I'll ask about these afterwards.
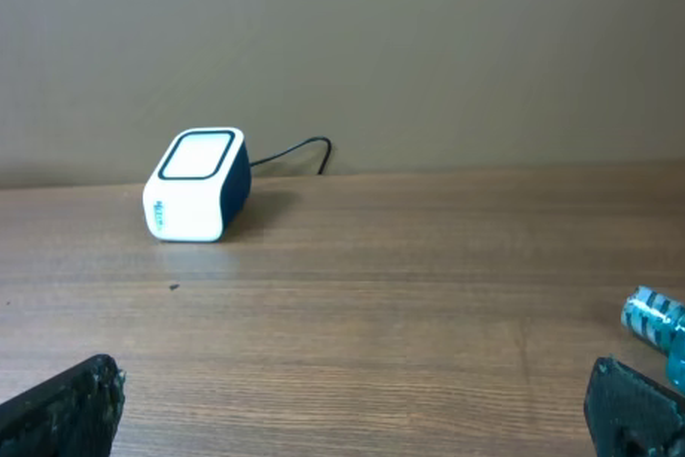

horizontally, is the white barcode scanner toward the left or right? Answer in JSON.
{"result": "left"}
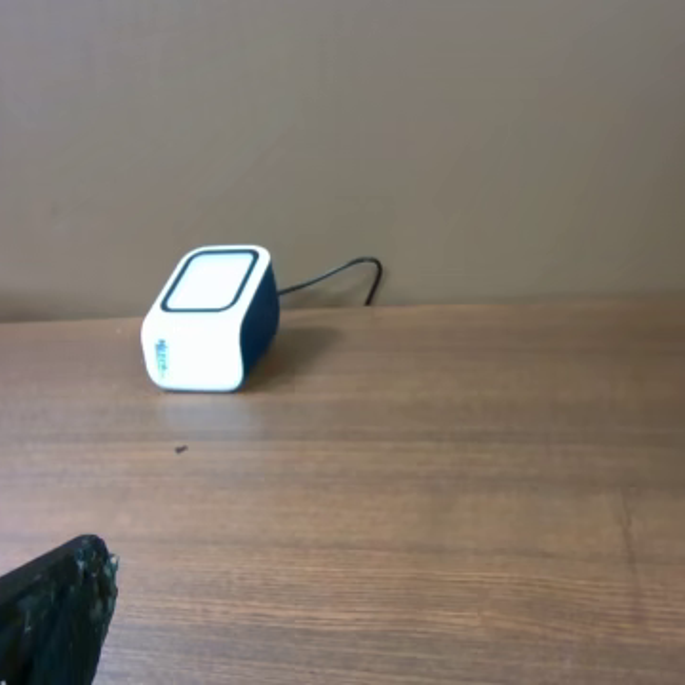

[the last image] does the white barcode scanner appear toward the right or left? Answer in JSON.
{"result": "left"}
